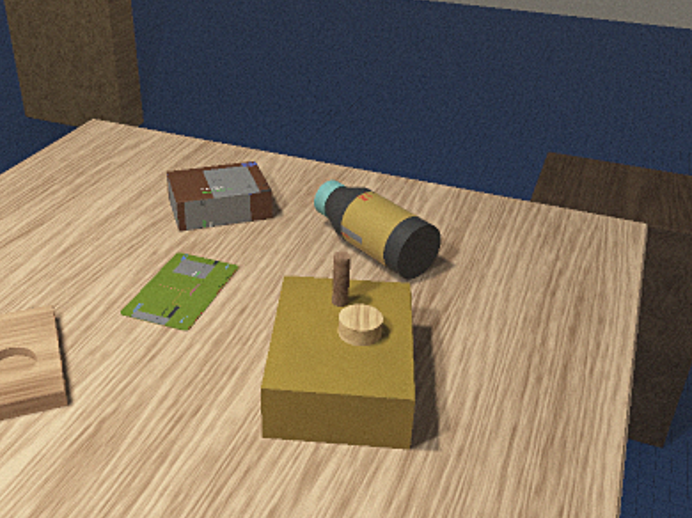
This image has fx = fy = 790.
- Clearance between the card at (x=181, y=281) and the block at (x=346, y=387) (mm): 56 millimeters
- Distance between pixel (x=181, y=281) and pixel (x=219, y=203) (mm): 87 millimeters
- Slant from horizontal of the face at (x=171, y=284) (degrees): 0°
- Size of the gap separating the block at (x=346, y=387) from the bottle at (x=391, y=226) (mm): 48 millimeters
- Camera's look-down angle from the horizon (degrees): 33°
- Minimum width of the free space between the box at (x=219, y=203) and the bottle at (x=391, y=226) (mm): 36 millimeters
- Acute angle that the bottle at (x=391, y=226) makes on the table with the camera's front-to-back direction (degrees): 42°
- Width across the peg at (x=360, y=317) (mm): 26 millimeters
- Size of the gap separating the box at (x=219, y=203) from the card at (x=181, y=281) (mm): 33 millimeters
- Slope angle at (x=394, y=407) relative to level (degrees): 88°
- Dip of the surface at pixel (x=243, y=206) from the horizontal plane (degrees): 90°
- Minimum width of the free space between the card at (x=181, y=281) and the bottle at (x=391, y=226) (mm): 81 millimeters
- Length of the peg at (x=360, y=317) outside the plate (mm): 11 millimeters
